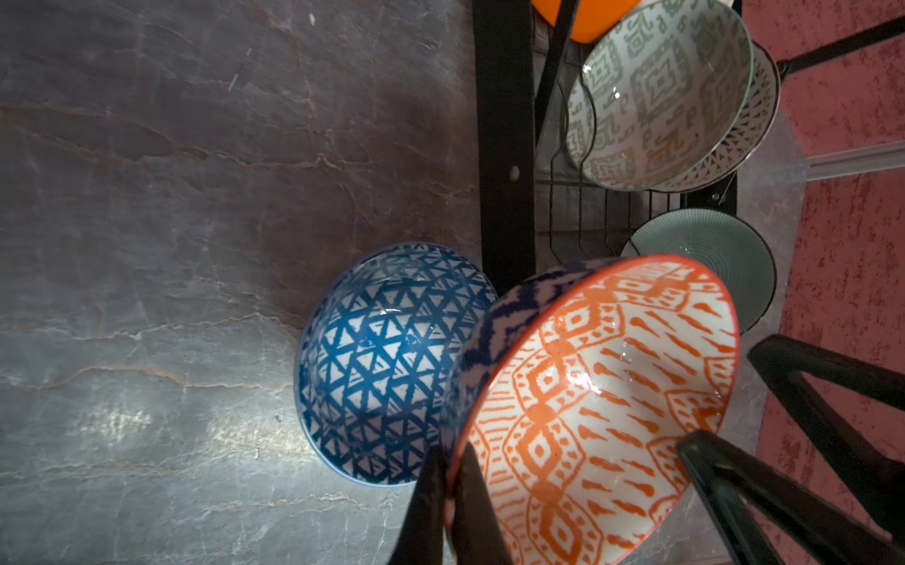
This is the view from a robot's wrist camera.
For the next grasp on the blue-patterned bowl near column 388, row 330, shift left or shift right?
left
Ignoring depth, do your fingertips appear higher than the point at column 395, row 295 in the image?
no
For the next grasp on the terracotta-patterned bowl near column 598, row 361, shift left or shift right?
right
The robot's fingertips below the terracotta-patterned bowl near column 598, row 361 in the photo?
yes
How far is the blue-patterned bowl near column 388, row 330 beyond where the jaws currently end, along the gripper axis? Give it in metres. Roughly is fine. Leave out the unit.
0.09
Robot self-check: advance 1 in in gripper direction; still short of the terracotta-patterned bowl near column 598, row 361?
yes
